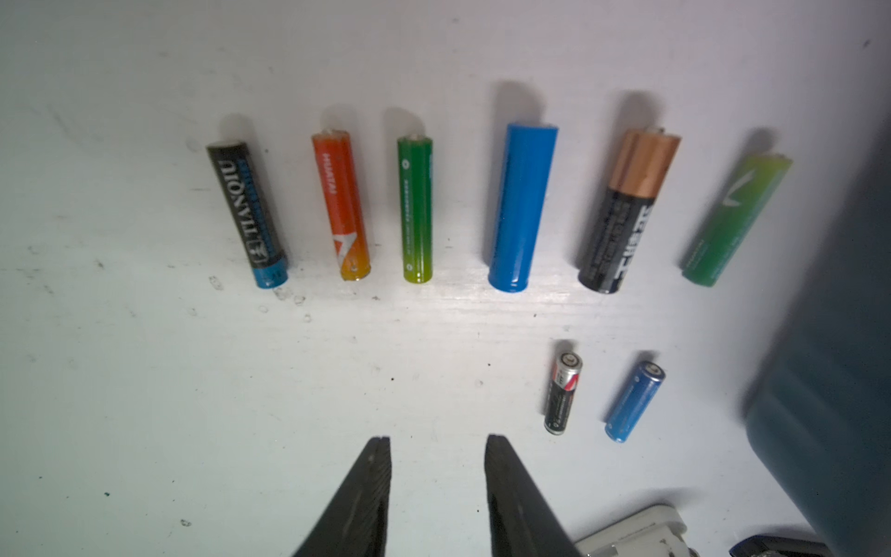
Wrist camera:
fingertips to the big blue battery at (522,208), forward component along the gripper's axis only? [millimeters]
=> The big blue battery at (522,208) lies ahead of the gripper tips, along the gripper axis, by 28 mm.
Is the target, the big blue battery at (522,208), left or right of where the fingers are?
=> To center on the big blue battery at (522,208), the arm must translate right.
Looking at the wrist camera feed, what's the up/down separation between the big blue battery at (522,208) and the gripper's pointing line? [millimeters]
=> To line the gripper up with the big blue battery at (522,208) in its own frame, it must move 63 mm up.
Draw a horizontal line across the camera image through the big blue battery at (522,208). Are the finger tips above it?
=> No.
